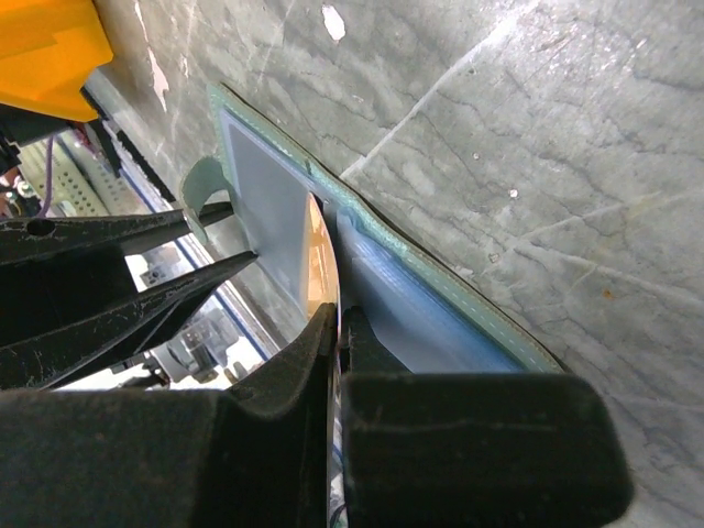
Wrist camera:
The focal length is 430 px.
(1) Quick one: depth of the surface at (471, 201)?
Solution: 9.4 centimeters.
(2) how much behind the surface at (407, 124) is the surface at (15, 129)
Solution: 32.0 centimeters.
(3) So how far away from us is the surface at (446, 45) in this picture?
Solution: 7.8 centimeters.
(4) What distance is the surface at (102, 218) from the camera at?
Solution: 19.0 centimeters.
(5) what depth is the surface at (276, 163) at
Solution: 14.7 centimeters.
(6) Find the distance between the surface at (446, 45) and the surface at (276, 163).
Solution: 8.2 centimeters.
(7) Tell me if the surface at (109, 81) is beyond 70 centimeters from the camera.
Solution: No.
